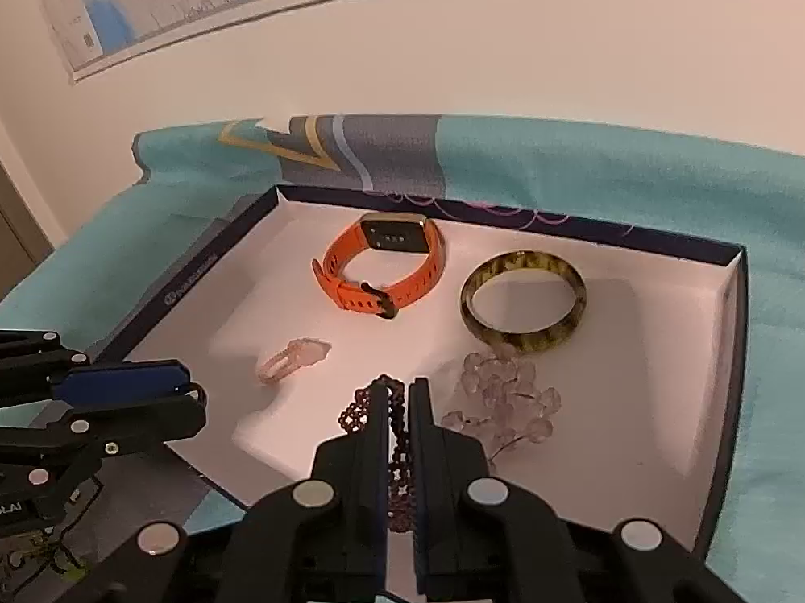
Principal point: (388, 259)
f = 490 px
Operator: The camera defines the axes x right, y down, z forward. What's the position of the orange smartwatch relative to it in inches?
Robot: (0.3, -0.9, 11.0)
